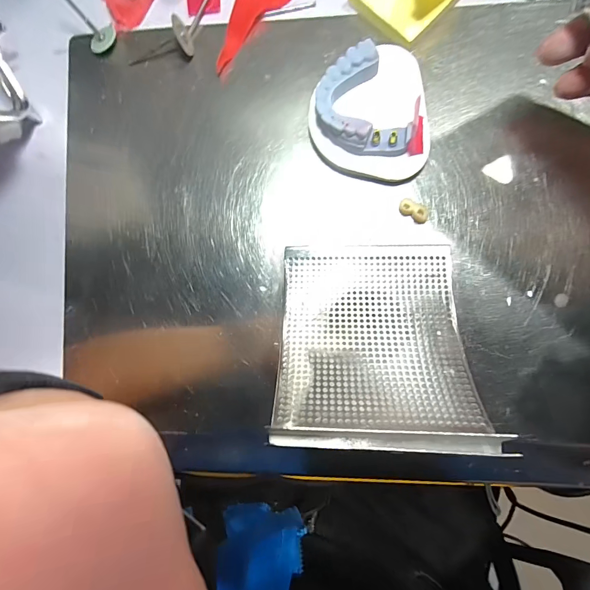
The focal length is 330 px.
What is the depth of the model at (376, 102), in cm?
19.5
